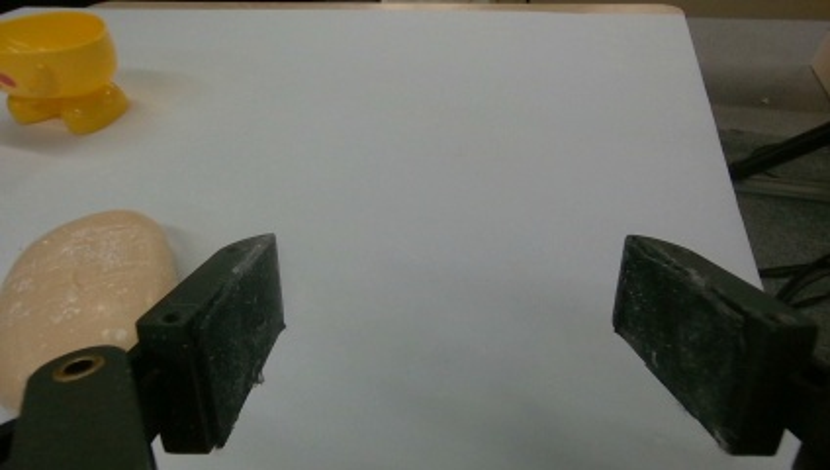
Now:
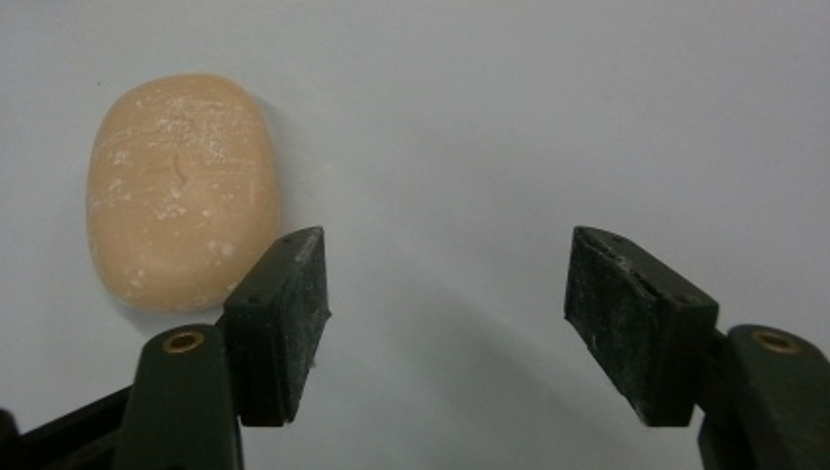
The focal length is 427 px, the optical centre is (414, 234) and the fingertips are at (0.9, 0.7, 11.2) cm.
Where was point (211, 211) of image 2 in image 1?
[106, 305]
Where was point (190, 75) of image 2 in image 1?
[96, 213]
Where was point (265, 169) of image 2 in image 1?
[161, 266]
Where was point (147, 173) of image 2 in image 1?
[47, 290]
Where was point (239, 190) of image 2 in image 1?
[134, 285]
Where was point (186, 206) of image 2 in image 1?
[82, 306]
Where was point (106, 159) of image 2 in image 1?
[10, 290]
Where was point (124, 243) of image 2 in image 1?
[18, 352]
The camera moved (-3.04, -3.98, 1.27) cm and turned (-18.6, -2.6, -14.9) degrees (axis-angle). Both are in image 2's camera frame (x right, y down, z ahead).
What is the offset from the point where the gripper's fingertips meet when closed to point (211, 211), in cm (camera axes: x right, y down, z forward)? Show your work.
Same point in image 1: (106, 305)
Lens distortion: small
Corrected for the turn = (106, 305) rotated by (18.6, 2.6, 14.9) degrees = (136, 87)
Shift in y = 87 − 211 = -124 px
Pixels from centre = 87 − 234 = -147 px
Depth = (focal length × move down − pixels from centre × move ahead) / shift = (427 × (-3.98) − (-147) × 1.27) / (-124) = (-1699.46 − (-186.69)) / (-124) = -1512.77 / (-124) = 12.2 cm
Right of the camera = (x − centre x) × depth / focal length = (211 − 414) × 12.2 / 427 = -5.8 cm
Down from the camera = (y − centre y) × depth / focal length = (211 − 234) × 12.2 / 427 = -0.7 cm
Offset = (right, down, depth) − fingertips = (-5.8, -0.7, 12.2) − (0.9, 0.7, 11.2) = (-6.7, -1.4, 1.0) cm
Between the fingers? no
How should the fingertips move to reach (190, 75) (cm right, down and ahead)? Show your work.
Same point in image 1: (96, 213)
Lens distortion: small
Corrected for the turn = (96, 213) rotated by (18.6, 2.6, 14.9) degrees = (130, -17)
Shift in y = -17 − 75 = -92 px
Pixels from centre = -17 − 234 = -251 px
Depth = (focal length × move down − pixels from centre × move ahead) / shift = (427 × (-3.98) − (-251) × 1.27) / (-92) = (-1699.46 − (-318.77)) / (-92) = -1380.69 / (-92) = 15.0 cm
Right of the camera = (x − centre x) × depth / focal length = (190 − 414) × 15.0 / 427 = -7.9 cm
Down from the camera = (y − centre y) × depth / focal length = (75 − 234) × 15.0 / 427 = -5.6 cm
Offset = (right, down, depth) − fingertips = (-7.9, -5.6, 15.0) − (0.9, 0.7, 11.2) = (-8.8, -6.3, 3.8) cm
Between the fingers? no
